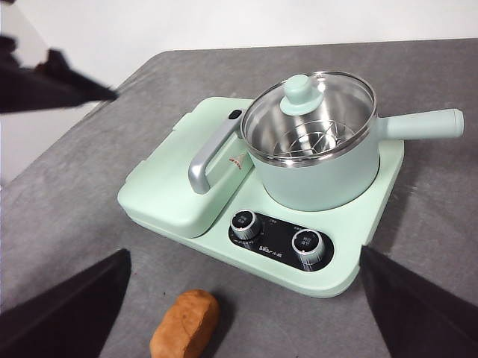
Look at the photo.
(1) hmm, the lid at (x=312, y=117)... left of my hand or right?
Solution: right
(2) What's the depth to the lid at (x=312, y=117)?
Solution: 15.2 inches
